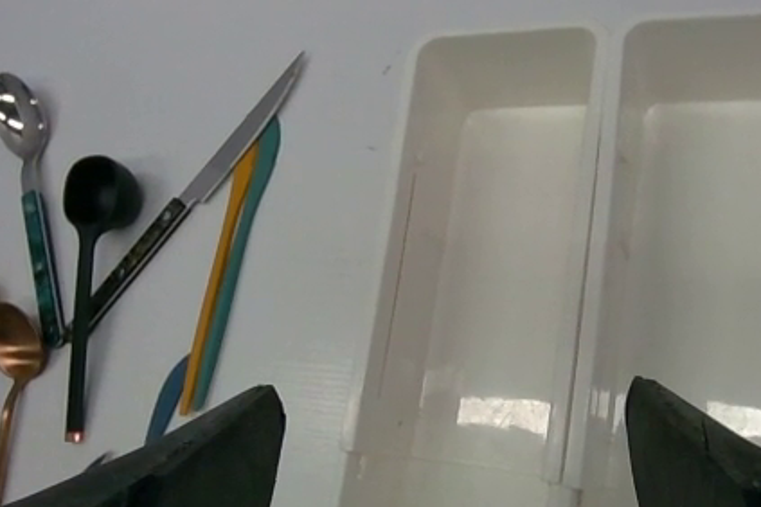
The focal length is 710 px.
Prompt: Spin the picture a full turn in its own plane. Which side of the teal handle at column 268, row 144 is the teal-patterned handle at column 33, row 204 on then, right or left?
[A] right
[B] left
Response: [B]

Prompt: Which of the teal-patterned handle at column 33, row 204 or the teal handle at column 268, row 144 would come nearer the other if slid leftward in the camera's view?
[A] the teal-patterned handle
[B] the teal handle
Response: [B]

